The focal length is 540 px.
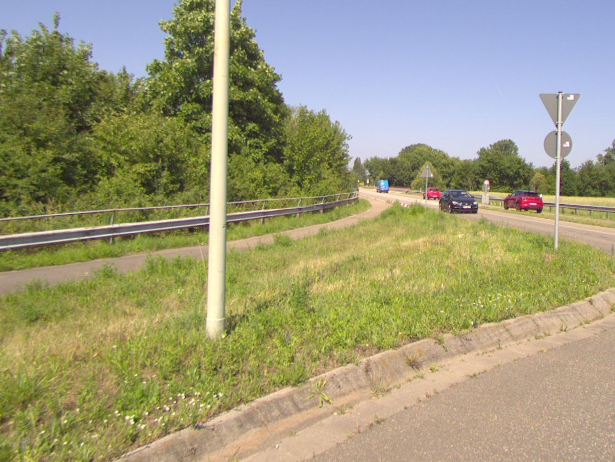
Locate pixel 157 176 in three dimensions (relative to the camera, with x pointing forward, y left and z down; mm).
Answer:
(19912, 5332, -1900)

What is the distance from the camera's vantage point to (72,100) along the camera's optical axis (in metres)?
21.3

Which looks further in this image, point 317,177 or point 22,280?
point 317,177

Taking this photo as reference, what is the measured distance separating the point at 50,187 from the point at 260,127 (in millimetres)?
14348

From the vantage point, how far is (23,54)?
18495 millimetres

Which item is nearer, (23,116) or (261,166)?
(23,116)

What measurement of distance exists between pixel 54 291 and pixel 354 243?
929 centimetres

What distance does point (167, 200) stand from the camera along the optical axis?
18.0 meters

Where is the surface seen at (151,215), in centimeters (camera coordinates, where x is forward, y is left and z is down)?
(1673, 464, -48)

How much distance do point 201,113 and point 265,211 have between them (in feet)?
27.5

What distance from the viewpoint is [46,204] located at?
1566 cm

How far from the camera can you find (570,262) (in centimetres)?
945

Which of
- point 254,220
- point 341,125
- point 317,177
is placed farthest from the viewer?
point 341,125

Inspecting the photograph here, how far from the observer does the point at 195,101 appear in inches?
1273

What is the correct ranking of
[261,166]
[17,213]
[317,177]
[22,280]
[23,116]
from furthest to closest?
[317,177] → [261,166] → [23,116] → [17,213] → [22,280]

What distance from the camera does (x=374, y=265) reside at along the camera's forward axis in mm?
10170

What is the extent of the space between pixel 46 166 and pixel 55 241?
4.02 m

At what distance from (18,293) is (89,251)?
4.81 m

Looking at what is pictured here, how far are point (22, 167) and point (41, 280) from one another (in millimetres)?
5618

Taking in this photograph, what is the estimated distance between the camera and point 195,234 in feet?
56.9

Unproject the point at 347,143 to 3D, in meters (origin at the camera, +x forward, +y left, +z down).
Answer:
(48.55, -3.62, -7.61)

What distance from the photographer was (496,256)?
10350 mm
